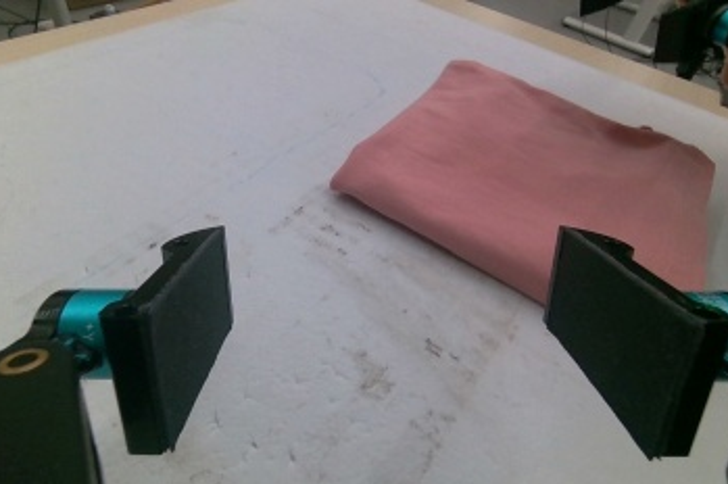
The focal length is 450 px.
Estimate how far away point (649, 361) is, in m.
0.075
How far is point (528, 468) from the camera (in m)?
0.166
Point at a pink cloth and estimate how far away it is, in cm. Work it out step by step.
Position in the image: (497, 163)
Opposite edges: (377, 132), (707, 258)
Span in pixels = sqrt((707 - 377)^2 + (258 - 132)^2) = 353 px
Real span: about 19.7 cm
Distance from the camera = focal length * real span / span in pixels = 450 * 19.7 / 353 = 25.1 cm
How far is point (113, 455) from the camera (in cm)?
15.1
